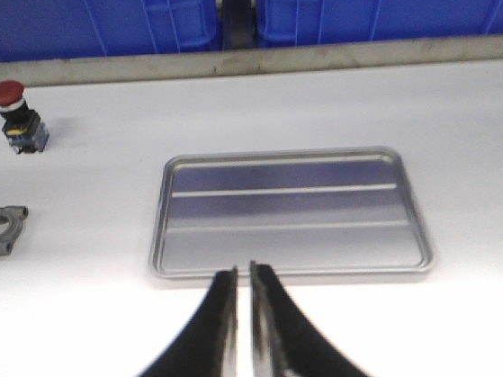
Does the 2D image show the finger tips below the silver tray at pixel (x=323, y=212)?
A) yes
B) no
A)

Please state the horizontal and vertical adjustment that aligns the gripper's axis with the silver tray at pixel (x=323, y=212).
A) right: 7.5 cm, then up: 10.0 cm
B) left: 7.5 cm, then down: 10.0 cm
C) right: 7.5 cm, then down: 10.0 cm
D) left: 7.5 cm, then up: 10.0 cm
C)

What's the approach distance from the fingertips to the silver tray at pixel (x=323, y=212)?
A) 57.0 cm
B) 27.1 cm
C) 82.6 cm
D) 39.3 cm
B)

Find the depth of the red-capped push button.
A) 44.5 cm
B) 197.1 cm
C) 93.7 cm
A)

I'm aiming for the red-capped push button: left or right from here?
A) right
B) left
B)

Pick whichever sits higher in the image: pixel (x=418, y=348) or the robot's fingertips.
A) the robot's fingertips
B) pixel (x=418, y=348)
A)

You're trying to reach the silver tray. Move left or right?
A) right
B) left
A)

